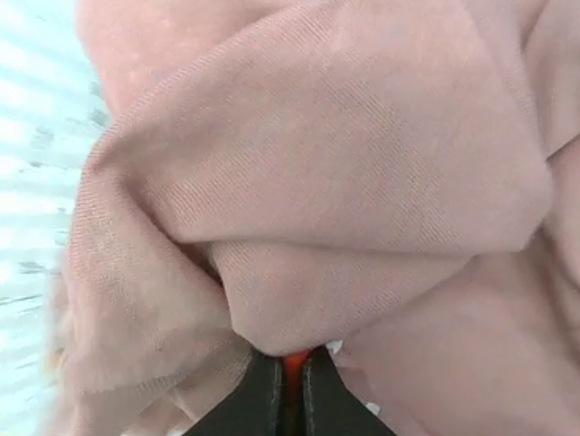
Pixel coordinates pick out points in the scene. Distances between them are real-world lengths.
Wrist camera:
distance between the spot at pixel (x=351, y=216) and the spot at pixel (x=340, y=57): 2.9 centimeters
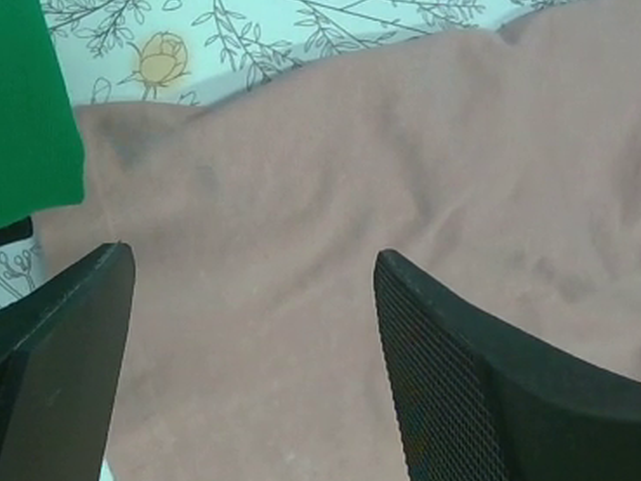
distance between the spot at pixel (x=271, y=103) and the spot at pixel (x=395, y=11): 6.3 centimeters
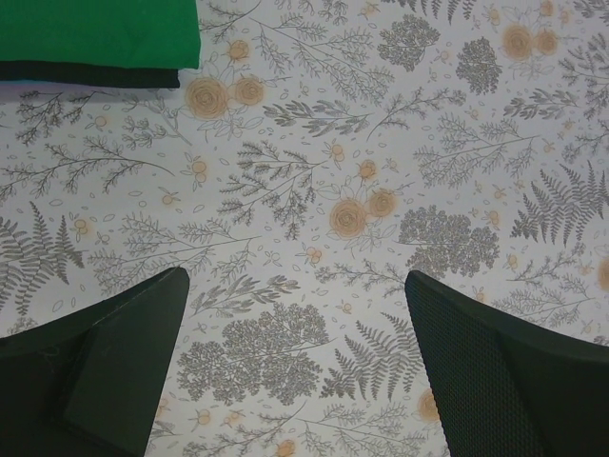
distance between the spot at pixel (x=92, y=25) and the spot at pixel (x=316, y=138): 20.8 centimeters
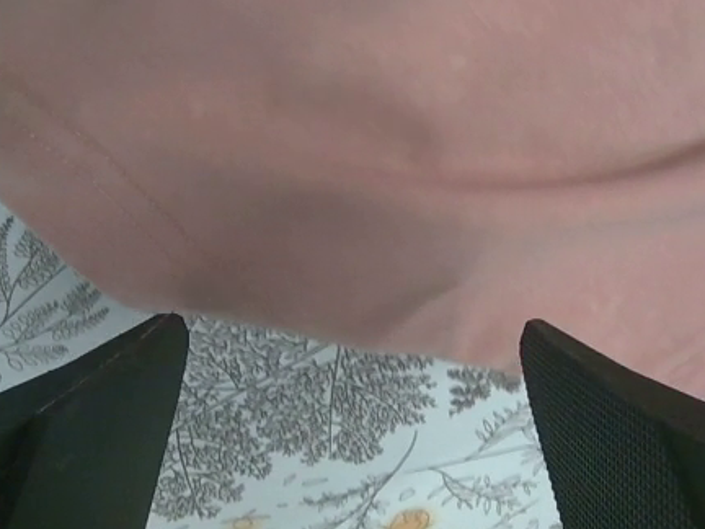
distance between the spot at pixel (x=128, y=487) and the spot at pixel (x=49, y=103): 8.2 centimeters
